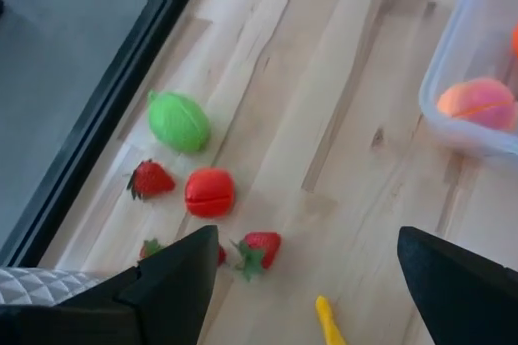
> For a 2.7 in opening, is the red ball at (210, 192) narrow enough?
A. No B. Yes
B.
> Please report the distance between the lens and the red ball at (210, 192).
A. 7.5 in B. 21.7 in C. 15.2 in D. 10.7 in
D.
